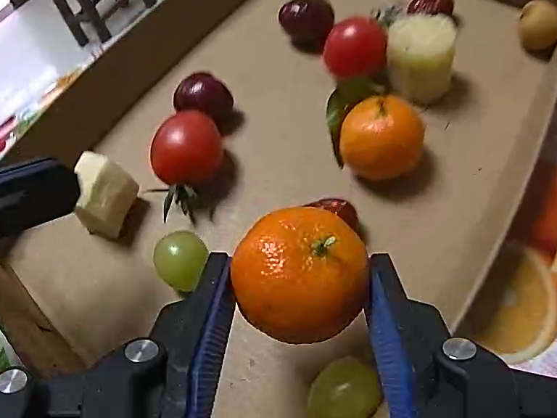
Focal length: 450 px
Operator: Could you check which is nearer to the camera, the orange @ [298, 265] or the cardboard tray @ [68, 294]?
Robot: the orange
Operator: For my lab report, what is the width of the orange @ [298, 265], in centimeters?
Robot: roughly 3.5 cm
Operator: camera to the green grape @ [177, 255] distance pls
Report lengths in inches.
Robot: roughly 6.3 in
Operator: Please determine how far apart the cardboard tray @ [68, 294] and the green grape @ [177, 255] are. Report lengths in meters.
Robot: roughly 0.068 m
